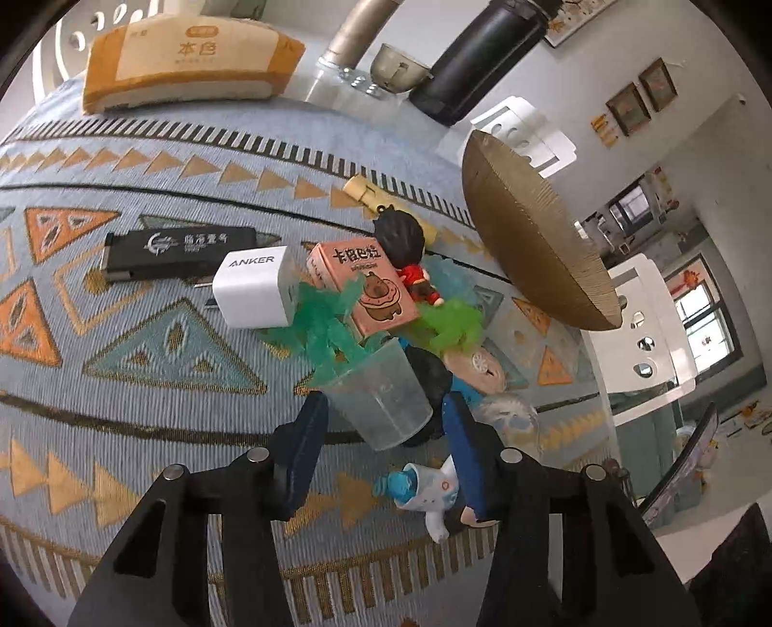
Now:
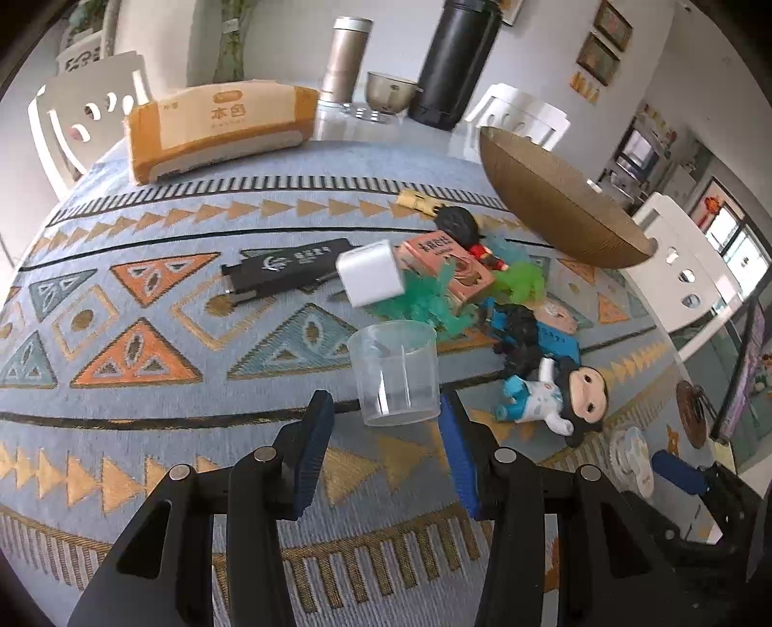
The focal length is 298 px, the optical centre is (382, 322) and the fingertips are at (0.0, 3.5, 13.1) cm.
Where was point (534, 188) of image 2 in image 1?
[509, 214]
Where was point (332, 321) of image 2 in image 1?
[202, 327]
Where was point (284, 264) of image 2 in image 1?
[167, 247]
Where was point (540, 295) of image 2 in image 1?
[473, 344]
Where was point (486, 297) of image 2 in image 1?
[399, 336]
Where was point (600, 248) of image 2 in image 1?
[563, 302]
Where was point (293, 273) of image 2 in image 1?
[172, 262]
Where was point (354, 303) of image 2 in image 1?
[225, 318]
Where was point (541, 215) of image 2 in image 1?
[507, 246]
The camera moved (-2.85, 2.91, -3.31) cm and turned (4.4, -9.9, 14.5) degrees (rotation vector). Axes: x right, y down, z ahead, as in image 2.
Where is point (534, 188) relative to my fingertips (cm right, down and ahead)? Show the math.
Match in image 1: (509, 214)
Lens distortion: too large to triangulate
Estimated depth ≈ 22.0 cm
Right of the camera ≈ 13.5 cm
Down from the camera ≈ -11.9 cm
Offset = (right, down, depth) - fingertips = (13.5, -11.9, 22.0) - (0.0, 3.5, 13.1) = (13.5, -15.4, 8.9) cm
Between the fingers? no
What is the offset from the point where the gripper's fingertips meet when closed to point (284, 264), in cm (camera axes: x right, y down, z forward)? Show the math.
Match in image 1: (167, 247)
Lens distortion: noticeable, but triangulation still works here
Without the rotation = (167, 247) rotated by (-4.4, 9.9, -14.5) degrees = (231, 321)
Disparity in y = 321 - 264 = 57 px
Pixels from centre = 321 - 322 = -1 px
Depth = (focal length * move down - pixels from centre * move ahead) / disparity = (298 * 2.91 - (-1) * (-3.31)) / 57 = (867.18 - 3.31) / 57 = 863.87 / 57 = 15.2 cm
Right of the camera ≈ -5.3 cm
Down from the camera ≈ -3.1 cm
Offset = (right, down, depth) - fingertips = (-5.3, -3.1, 15.2) - (0.0, 3.5, 13.1) = (-5.3, -6.6, 2.1) cm
Between the fingers? no
